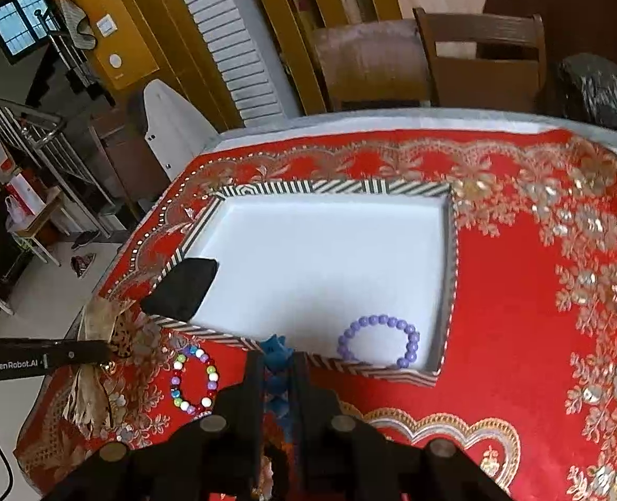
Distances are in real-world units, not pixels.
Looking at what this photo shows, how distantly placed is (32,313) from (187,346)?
2.562 metres

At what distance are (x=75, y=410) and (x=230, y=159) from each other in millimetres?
541

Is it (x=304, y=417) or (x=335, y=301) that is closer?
(x=304, y=417)

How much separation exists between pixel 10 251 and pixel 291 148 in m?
3.422

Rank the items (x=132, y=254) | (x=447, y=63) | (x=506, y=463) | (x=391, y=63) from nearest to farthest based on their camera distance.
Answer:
(x=506, y=463) < (x=132, y=254) < (x=447, y=63) < (x=391, y=63)

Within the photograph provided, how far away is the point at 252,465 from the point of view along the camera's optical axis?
0.066 meters

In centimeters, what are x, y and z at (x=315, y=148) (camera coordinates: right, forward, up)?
(1.4, 55.6, 18.3)

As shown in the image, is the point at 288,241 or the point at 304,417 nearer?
the point at 304,417

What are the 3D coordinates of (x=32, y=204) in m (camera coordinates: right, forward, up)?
(-2.149, 1.837, 0.432)

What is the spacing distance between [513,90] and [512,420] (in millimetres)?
910

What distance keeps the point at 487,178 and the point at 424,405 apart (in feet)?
1.049

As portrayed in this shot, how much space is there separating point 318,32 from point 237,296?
0.927 m

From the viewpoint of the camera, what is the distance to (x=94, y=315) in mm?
218

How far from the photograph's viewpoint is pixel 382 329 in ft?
0.949

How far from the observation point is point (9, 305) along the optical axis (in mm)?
2069

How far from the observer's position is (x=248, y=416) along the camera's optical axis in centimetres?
8.2

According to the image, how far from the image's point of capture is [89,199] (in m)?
2.093

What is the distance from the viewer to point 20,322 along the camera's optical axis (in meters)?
1.812

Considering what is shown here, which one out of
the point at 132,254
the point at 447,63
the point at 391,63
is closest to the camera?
the point at 132,254

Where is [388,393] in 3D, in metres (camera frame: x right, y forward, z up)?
(0.070, 0.249, -0.119)

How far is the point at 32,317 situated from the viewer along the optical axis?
1.792m

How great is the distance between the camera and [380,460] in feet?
0.207

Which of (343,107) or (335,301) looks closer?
(335,301)
